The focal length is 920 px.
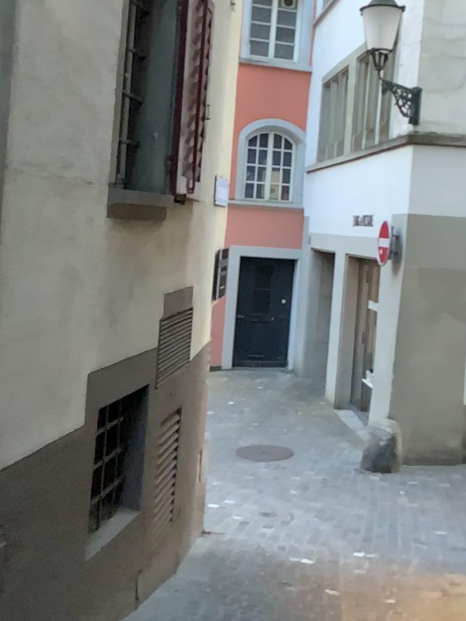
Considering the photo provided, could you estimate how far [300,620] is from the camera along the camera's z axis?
5184 mm

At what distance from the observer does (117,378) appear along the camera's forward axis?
4.58 metres

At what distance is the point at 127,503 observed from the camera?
489cm

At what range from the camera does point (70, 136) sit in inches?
140

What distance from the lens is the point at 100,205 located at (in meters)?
3.99

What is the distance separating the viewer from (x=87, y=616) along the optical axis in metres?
4.42

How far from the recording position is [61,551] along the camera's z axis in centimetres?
371

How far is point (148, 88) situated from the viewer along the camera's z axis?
4.69 m
